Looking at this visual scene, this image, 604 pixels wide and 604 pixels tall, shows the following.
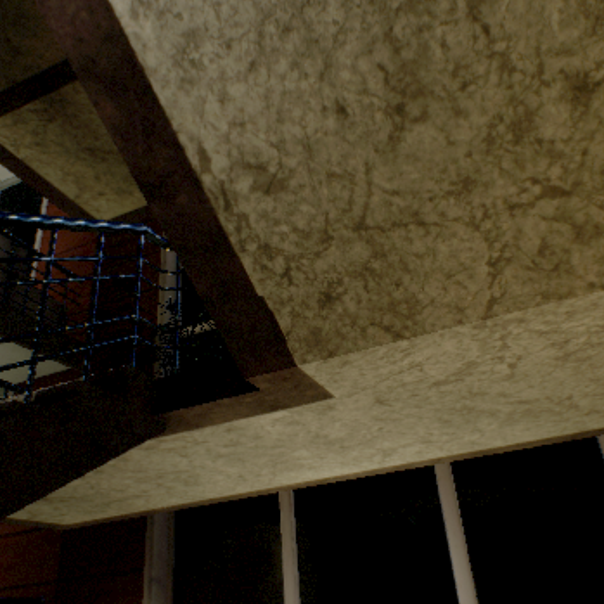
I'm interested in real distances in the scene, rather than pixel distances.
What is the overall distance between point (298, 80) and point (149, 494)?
354 cm

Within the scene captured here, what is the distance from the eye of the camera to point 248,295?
222 cm

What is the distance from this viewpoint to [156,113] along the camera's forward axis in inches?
75.5

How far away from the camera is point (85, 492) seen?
4.07 meters

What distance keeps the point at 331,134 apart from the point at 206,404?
1.44 metres

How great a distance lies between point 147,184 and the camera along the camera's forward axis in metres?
2.05

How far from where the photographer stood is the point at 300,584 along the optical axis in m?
4.41

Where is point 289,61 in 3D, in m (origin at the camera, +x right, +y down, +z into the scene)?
(-0.03, -0.75, 1.77)

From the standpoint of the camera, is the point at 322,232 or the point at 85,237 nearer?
the point at 322,232

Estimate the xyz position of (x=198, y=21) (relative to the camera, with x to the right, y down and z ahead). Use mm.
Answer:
(-316, -861, 1757)

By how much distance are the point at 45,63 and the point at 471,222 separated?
441 centimetres

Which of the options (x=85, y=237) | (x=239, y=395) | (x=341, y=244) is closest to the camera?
(x=341, y=244)

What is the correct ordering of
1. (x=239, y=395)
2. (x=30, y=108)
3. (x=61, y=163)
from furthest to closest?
1. (x=61, y=163)
2. (x=30, y=108)
3. (x=239, y=395)

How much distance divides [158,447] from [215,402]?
2.62 feet

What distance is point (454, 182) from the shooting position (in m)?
1.87

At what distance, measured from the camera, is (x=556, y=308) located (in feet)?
6.78

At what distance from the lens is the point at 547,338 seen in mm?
2296

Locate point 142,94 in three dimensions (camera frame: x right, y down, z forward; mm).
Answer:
(-526, -688, 1895)

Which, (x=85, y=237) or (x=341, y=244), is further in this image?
(x=85, y=237)

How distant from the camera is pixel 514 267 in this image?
198cm

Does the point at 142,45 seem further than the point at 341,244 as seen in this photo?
No

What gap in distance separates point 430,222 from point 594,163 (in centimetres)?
55

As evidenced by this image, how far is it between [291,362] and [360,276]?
511mm
